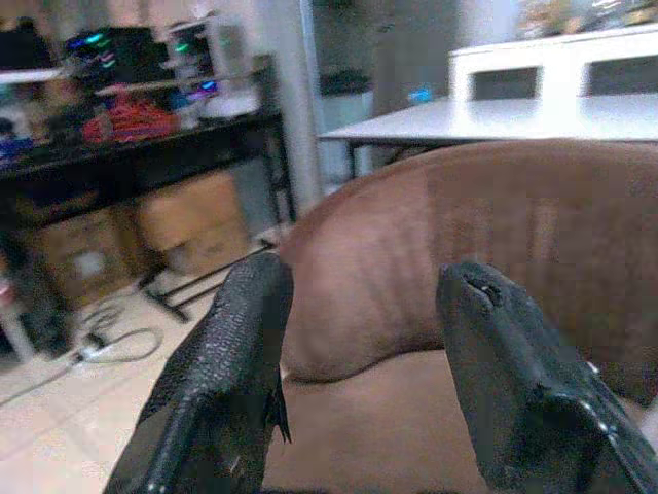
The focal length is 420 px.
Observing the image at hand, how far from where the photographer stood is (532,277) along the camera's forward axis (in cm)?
68.0

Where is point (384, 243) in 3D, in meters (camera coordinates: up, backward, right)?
(0.009, -0.749, 0.092)

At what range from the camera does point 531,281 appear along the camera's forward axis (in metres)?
0.681

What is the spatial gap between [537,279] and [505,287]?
26.38 inches

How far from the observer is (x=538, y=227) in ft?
2.226

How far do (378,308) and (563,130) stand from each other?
528mm

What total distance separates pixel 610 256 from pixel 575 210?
0.284 ft

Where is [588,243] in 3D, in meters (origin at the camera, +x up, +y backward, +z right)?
(0.008, -0.634, 0.392)

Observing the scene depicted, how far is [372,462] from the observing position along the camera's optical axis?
56.1cm

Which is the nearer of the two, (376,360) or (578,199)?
(578,199)

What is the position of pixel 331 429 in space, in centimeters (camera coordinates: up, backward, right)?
(-27.2, -62.7, -0.2)

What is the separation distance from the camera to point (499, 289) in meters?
0.078

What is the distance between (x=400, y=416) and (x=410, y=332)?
7.25 inches

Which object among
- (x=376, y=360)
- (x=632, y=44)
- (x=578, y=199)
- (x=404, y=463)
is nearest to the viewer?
(x=404, y=463)

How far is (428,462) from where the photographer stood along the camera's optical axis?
55.2 cm

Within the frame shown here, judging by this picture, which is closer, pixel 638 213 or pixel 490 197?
pixel 638 213

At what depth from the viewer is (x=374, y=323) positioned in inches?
29.76

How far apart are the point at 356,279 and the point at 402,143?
41.0 centimetres

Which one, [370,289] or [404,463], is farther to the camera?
[370,289]

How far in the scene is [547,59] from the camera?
1.250 metres

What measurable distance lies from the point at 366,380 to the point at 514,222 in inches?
14.59

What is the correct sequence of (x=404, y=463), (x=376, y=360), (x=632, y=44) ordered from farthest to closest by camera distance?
1. (x=632, y=44)
2. (x=376, y=360)
3. (x=404, y=463)

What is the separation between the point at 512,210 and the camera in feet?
2.305
